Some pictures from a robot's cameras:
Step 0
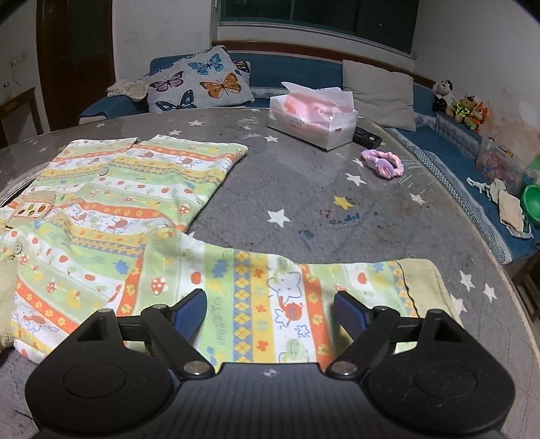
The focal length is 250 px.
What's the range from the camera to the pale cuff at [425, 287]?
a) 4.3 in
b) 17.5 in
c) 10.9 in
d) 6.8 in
d
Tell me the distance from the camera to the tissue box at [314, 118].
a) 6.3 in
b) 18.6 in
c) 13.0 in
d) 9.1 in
c
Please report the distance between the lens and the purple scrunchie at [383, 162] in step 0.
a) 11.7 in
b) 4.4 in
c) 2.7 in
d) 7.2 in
a
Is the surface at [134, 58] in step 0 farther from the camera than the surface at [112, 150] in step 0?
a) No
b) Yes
b
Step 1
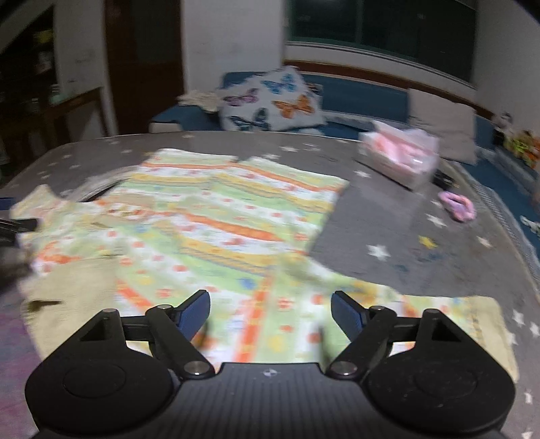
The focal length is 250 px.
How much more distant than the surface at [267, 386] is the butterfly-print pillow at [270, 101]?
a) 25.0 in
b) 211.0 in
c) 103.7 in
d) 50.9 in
d
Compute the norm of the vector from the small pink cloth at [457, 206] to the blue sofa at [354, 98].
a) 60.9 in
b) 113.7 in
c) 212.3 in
a
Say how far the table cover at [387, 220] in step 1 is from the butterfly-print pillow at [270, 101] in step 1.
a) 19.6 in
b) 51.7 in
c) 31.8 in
b
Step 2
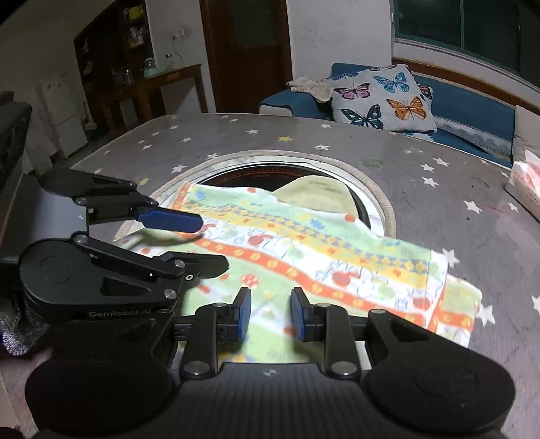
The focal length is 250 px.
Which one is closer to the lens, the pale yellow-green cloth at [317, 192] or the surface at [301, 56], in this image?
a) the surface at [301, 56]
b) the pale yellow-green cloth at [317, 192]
b
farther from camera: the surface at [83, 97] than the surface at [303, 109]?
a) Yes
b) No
a
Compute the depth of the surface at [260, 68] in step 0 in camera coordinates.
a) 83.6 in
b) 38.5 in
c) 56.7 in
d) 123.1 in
c
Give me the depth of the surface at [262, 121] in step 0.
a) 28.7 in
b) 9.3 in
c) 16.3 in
c
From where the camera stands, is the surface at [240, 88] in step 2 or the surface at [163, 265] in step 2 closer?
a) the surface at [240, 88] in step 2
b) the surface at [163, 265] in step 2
b
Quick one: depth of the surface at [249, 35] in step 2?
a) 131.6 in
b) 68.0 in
b
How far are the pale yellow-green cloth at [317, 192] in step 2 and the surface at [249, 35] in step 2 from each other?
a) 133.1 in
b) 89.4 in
b
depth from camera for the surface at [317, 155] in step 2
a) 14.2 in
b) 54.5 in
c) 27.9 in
a
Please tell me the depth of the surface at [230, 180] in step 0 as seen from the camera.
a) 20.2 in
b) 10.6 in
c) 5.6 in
b
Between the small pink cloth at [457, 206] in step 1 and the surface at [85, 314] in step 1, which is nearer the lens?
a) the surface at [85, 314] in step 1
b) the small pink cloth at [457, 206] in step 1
a
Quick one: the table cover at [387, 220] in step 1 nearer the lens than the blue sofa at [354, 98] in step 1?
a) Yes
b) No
a
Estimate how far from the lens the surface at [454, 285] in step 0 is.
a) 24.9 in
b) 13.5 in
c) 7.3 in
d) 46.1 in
c
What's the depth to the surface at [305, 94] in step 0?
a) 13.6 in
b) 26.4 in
a
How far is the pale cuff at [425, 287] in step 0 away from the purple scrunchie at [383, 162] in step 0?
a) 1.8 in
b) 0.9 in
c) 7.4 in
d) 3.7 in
c
